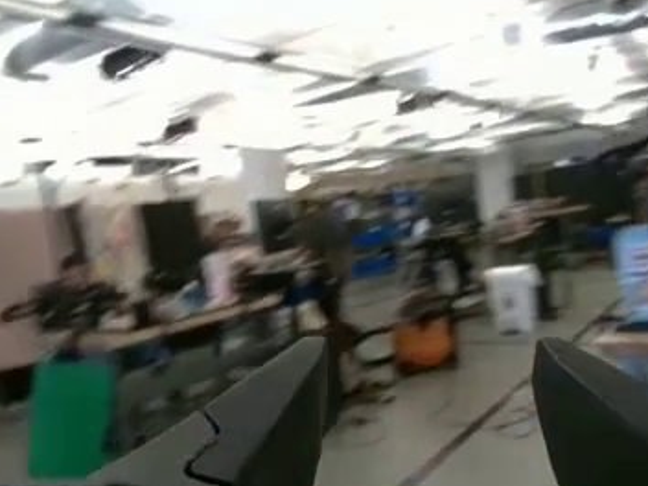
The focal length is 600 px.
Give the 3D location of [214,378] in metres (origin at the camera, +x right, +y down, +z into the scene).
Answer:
(-0.677, 0.852, 3.810)

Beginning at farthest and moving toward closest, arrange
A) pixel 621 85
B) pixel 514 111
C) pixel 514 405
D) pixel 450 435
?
pixel 514 111 > pixel 621 85 > pixel 514 405 > pixel 450 435

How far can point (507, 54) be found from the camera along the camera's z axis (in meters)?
5.316

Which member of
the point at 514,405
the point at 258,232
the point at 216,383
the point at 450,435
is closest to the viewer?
the point at 450,435

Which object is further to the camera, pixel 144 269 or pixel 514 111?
pixel 514 111

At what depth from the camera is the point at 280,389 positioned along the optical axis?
8.2 centimetres

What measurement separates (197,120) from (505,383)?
3.508 metres

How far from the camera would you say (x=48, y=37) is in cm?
412.7

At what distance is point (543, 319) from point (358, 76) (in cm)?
287.3

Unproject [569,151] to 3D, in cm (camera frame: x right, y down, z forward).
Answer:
(242.2, -89.9, 567.9)

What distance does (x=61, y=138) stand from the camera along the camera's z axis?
5168mm

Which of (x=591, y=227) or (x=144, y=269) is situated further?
(x=591, y=227)

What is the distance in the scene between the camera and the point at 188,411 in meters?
3.992

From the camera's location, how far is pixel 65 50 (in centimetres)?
426.5

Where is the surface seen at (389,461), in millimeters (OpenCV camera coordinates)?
(355, 1174, 3154)

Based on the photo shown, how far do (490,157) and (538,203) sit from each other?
66.4 centimetres

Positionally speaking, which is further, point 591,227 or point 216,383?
point 591,227

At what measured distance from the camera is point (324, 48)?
4907 millimetres

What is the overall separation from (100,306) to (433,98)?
3.628m

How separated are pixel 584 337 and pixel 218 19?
3.740m

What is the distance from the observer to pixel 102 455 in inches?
128.57

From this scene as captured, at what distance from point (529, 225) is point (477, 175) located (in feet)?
2.352

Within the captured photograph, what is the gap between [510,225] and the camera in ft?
19.172
